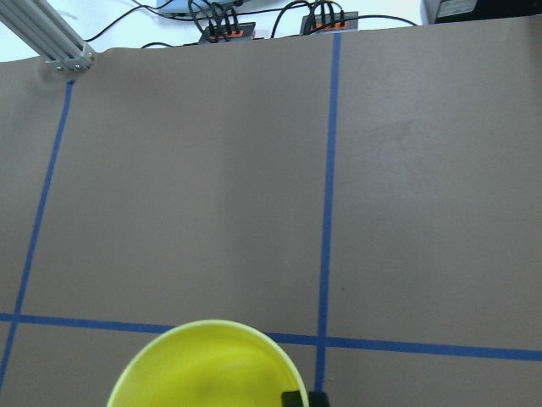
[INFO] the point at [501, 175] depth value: 0.45 m
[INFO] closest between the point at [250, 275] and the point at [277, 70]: the point at [250, 275]
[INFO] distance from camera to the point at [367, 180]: 0.47 m
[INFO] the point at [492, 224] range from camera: 0.43 m
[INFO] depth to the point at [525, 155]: 0.45 m
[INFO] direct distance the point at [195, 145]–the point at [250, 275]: 0.20 m
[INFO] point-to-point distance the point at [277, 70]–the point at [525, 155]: 0.33 m
